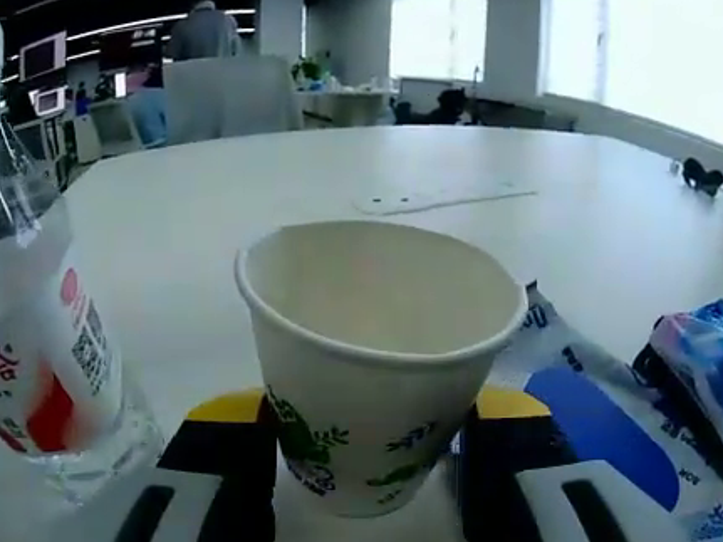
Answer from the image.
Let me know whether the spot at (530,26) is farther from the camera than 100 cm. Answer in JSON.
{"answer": true}
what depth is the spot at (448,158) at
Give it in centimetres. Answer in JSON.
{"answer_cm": 62.6}
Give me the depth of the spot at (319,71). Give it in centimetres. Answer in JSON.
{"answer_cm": 301.9}
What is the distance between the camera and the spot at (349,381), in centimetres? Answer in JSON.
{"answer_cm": 6.6}
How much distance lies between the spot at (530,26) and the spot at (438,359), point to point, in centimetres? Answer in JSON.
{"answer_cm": 312.7}
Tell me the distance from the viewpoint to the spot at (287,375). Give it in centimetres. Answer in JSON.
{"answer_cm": 7.4}
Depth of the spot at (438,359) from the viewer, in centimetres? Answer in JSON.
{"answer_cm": 6.4}
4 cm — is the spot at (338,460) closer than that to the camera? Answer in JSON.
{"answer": false}
